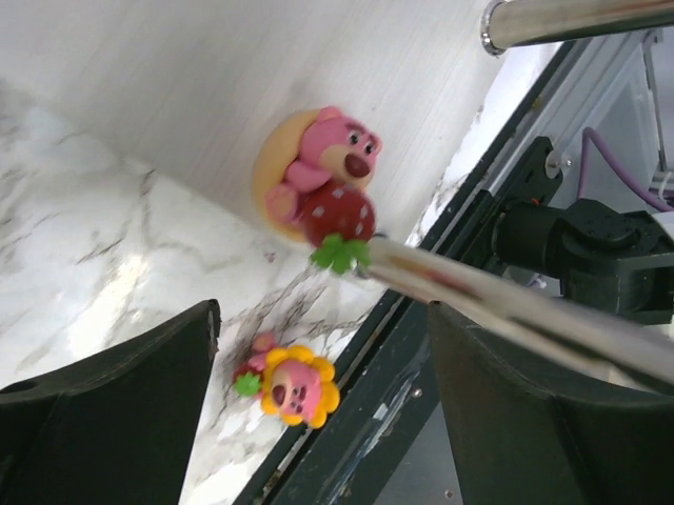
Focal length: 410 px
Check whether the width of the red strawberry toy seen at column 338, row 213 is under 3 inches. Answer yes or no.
Yes.
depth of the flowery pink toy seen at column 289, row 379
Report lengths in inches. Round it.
10
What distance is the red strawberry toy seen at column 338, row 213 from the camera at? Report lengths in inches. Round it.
6
